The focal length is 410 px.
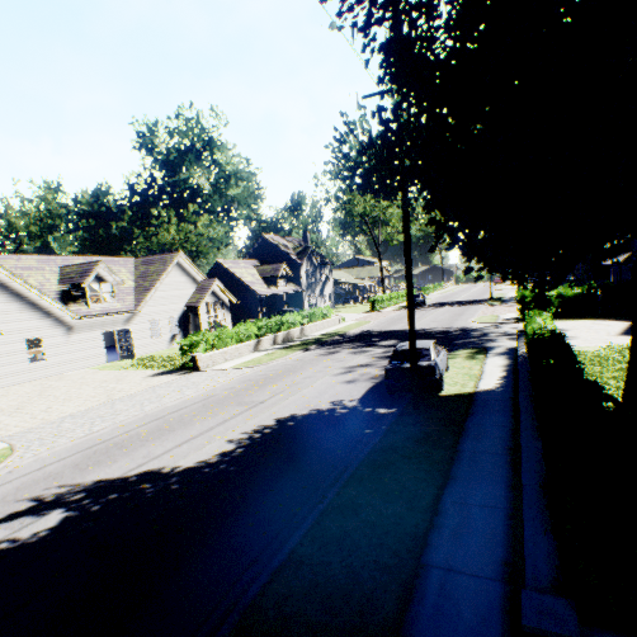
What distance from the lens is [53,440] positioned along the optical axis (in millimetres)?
12606

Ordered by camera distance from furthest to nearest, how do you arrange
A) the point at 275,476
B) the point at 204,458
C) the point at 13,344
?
the point at 13,344
the point at 204,458
the point at 275,476

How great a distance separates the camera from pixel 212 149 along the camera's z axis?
269 feet

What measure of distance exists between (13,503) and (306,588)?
7444 mm

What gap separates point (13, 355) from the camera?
23.1 meters

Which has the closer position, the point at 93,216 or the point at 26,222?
the point at 26,222

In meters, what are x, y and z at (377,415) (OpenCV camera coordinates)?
(1.85, 3.03, 12.33)

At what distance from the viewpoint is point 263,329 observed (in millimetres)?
29121

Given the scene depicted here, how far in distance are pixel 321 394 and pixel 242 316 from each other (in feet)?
109

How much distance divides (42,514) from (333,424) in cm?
723

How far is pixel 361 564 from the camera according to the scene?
5.61m

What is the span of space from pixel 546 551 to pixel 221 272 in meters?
46.2

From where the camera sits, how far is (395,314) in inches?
1794

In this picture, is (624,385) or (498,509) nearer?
(498,509)

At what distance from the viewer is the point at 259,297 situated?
49985mm

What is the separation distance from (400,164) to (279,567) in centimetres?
929

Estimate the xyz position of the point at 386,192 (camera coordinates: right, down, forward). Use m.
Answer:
(1.75, -3.18, 10.63)

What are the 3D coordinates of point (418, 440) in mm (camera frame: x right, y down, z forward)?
(2490, 3057, 9821)

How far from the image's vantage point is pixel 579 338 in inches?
856

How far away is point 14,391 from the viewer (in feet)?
70.0

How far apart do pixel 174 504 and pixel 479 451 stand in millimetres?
6693

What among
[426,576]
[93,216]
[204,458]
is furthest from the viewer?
[93,216]

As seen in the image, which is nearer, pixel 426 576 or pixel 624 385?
pixel 426 576
